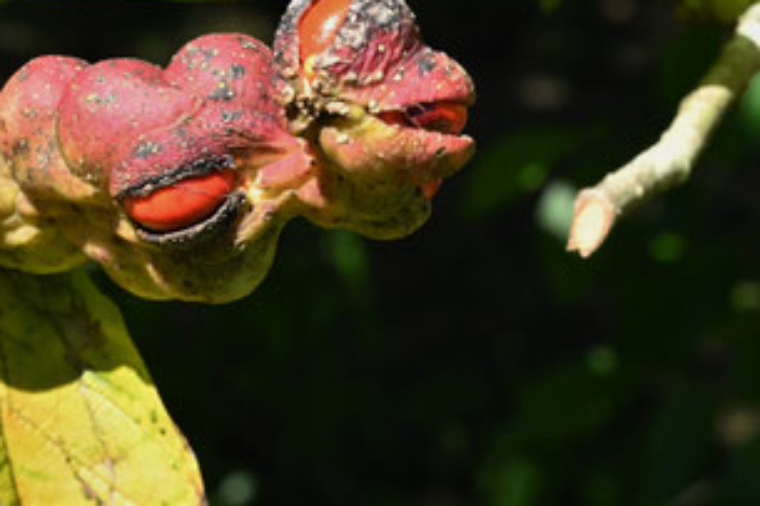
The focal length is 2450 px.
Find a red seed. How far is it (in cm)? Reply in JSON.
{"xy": [183, 200], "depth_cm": 24.4}
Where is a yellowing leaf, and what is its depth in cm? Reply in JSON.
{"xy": [33, 397], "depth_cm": 27.8}
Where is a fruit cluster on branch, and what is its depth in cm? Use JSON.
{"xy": [163, 150], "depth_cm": 24.4}
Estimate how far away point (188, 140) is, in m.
0.24
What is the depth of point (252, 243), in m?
0.25
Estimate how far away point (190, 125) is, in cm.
24.5
